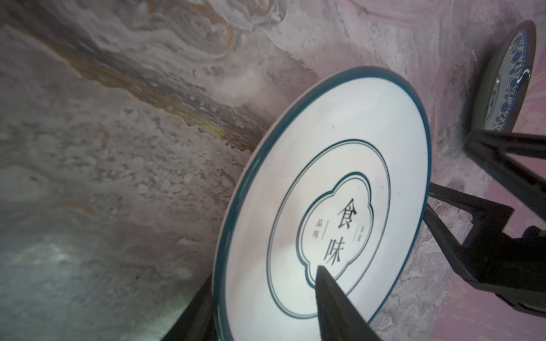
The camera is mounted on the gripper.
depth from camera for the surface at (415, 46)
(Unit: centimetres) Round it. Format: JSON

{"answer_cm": 14}

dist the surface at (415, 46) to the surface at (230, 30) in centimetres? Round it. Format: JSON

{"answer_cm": 14}

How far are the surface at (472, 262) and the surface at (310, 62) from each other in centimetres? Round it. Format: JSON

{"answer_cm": 19}

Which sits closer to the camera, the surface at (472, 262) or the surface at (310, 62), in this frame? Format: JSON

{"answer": "surface at (310, 62)"}

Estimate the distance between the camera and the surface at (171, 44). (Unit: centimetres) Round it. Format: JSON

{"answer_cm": 7}

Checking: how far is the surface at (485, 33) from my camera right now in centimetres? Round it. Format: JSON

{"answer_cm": 20}

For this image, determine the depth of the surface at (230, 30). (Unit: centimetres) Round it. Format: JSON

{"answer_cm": 7}

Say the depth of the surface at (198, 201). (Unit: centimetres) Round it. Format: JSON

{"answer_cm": 8}

